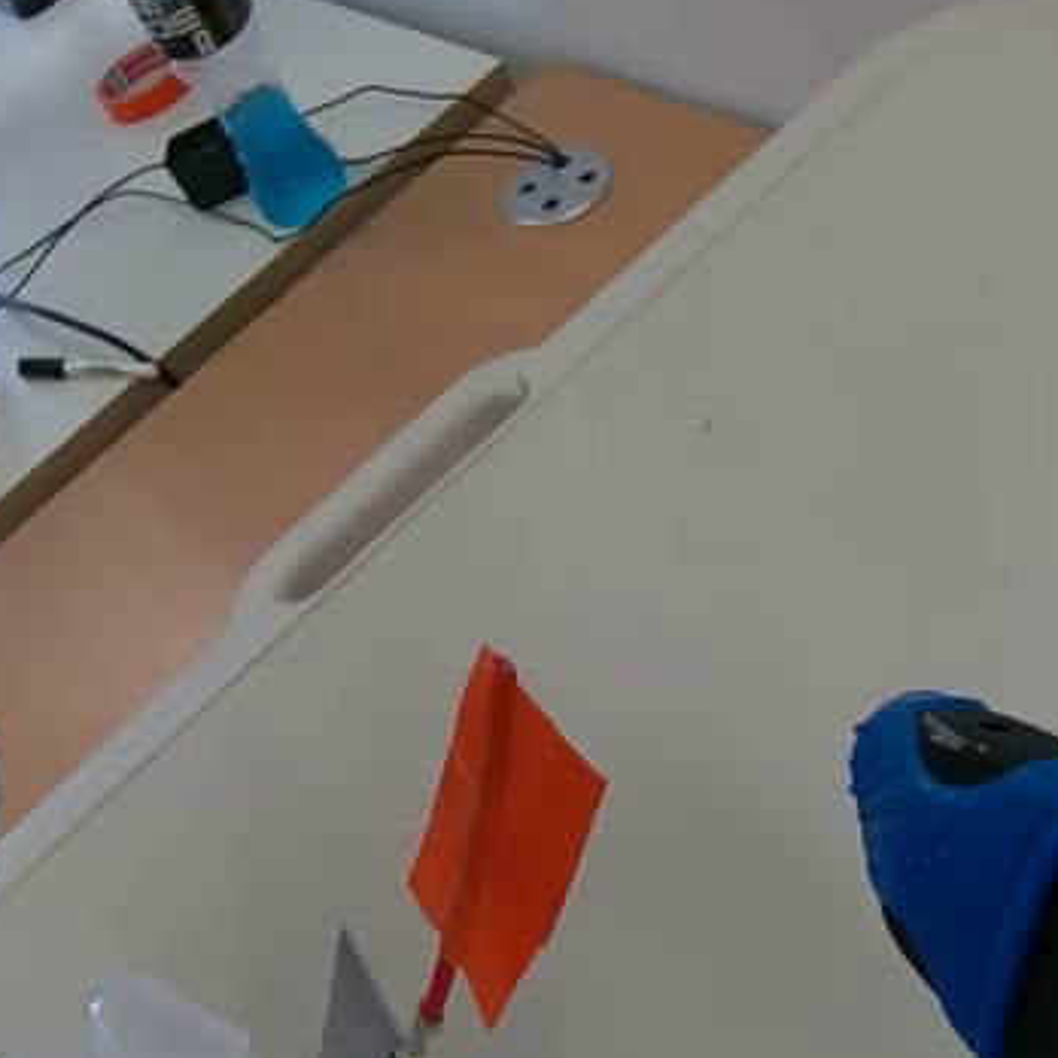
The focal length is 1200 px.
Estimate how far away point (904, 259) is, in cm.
34.9
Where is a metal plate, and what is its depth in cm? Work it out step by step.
Position in the image: (548, 196)
Endpoints: (509, 210), (610, 167)
Apparent span = √((610 - 509)² + (210 - 167)²) = 110 px
Actual span ≈ 7.2 cm
Distance = focal length × actual span / apparent span = 1200 × 7.2 / 110 = 78.5 cm
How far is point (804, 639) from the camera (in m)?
0.299
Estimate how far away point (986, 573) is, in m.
0.290
